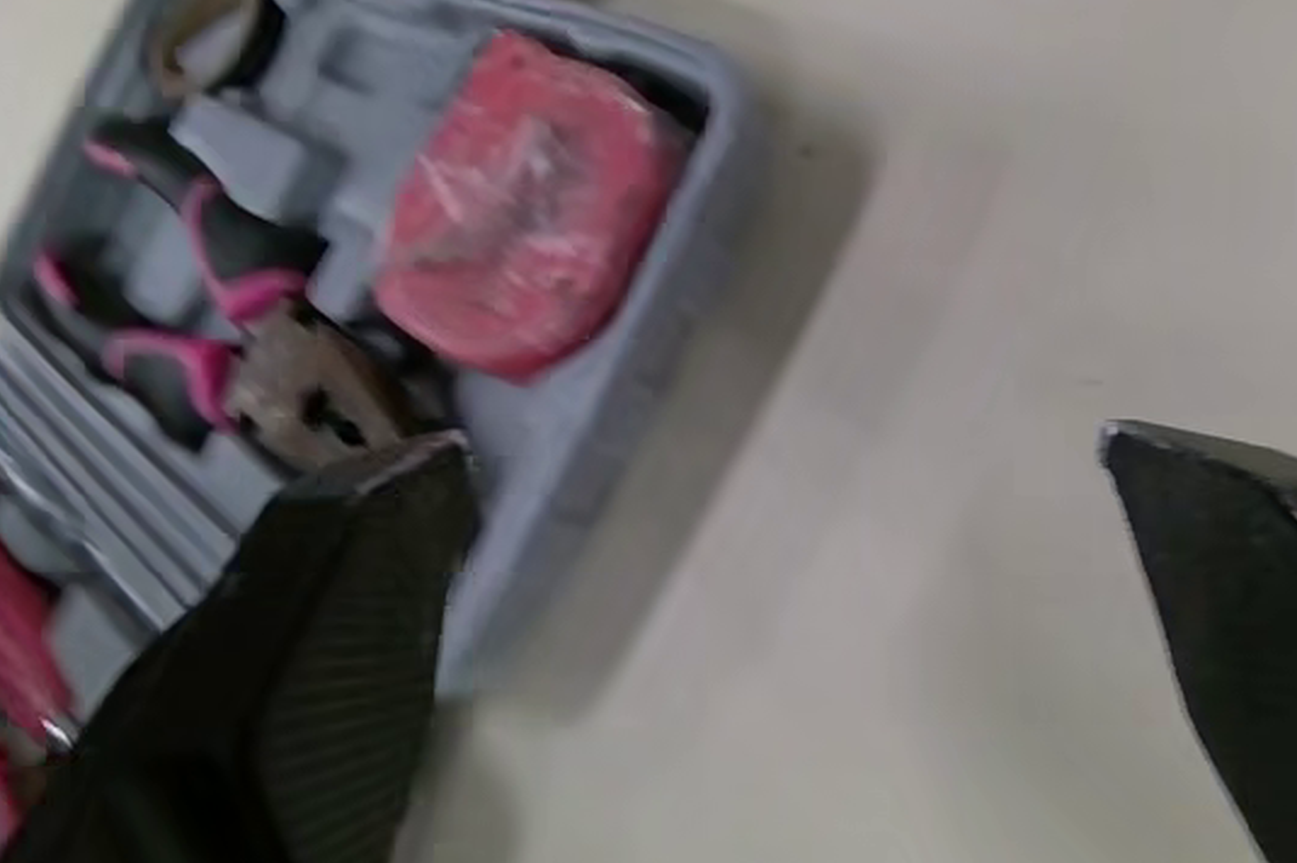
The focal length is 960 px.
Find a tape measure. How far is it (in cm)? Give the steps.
Location: (527, 197)
Opposite edges: (453, 359), (598, 68)
Size in the image = sqrt((598 - 453)^2 + (359 - 68)^2) = 325 px
Real size ≈ 5.5 cm
Depth = focal length * real size / size in the image = 960 * 5.5 / 325 = 16.2 cm
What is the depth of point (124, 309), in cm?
23.4
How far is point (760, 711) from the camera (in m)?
0.142
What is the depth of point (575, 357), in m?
0.156
